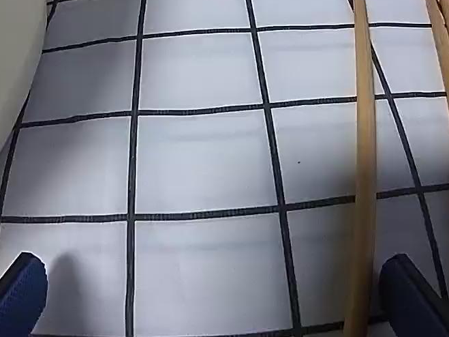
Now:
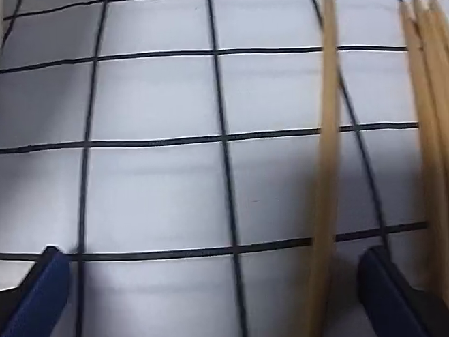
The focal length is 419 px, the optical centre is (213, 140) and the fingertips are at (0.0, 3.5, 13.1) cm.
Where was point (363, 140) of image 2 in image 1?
[396, 107]
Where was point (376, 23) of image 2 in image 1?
[402, 2]
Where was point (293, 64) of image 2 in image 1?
[327, 39]
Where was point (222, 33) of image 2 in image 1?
[258, 12]
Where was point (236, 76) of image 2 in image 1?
[274, 51]
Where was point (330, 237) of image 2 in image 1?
[372, 195]
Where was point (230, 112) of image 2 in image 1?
[270, 83]
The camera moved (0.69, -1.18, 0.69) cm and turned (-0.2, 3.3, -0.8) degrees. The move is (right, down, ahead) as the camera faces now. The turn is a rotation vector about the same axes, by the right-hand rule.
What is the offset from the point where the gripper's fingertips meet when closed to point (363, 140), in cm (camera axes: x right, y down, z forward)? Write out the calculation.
Same point in image 1: (396, 107)
Lens distortion: too large to triangulate
Depth ≈ 14.1 cm
Right of the camera ≈ 5.3 cm
Down from the camera ≈ 0.0 cm
Offset = (right, down, depth) − fingertips = (5.3, 0.0, 14.1) − (0.0, 3.5, 13.1) = (5.3, -3.5, 1.0) cm
Between the fingers? no
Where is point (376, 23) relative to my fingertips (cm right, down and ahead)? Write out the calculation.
Same point in image 1: (402, 2)
Lens distortion: too large to triangulate
Depth ≈ 17.2 cm
Right of the camera ≈ 7.3 cm
Down from the camera ≈ -5.2 cm
Offset = (right, down, depth) − fingertips = (7.3, -5.2, 17.2) − (0.0, 3.5, 13.1) = (7.3, -8.7, 4.1) cm
Between the fingers? no
